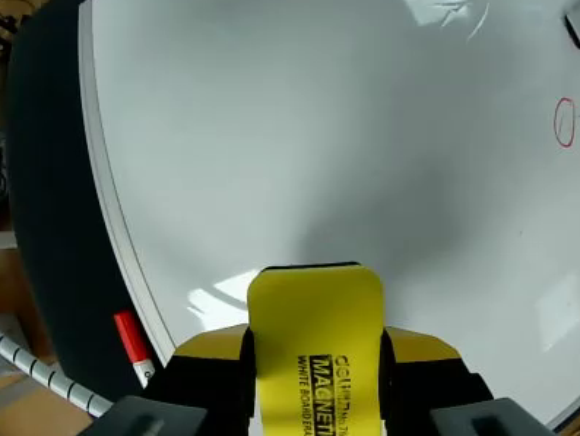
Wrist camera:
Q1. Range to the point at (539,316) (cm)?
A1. About 16.6 cm

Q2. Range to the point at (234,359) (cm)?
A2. About 8.3 cm

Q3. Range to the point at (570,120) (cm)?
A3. About 16.3 cm

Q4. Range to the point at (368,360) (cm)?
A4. About 9.6 cm

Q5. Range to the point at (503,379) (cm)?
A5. About 16.8 cm

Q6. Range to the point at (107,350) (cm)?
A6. About 19.4 cm

